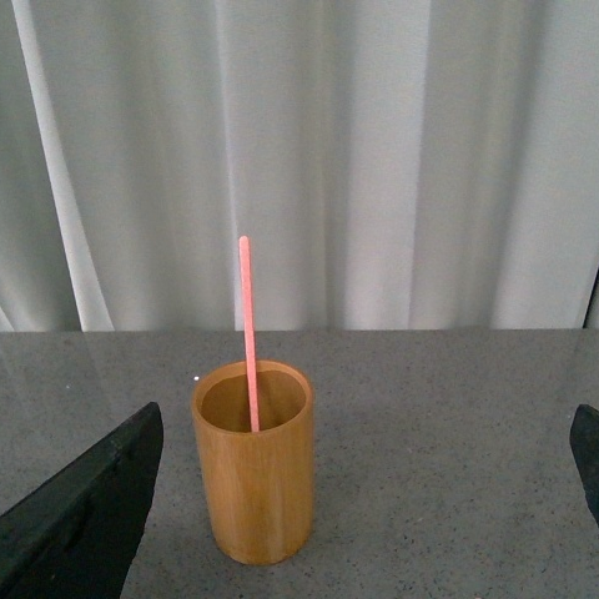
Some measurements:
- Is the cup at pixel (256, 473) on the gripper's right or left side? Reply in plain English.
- To bring the tool in line with the cup at pixel (256, 473), nudge it left.
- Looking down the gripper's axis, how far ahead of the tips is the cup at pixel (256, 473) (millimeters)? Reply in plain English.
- The approach-axis offset between the TCP and the cup at pixel (256, 473) is 148mm.
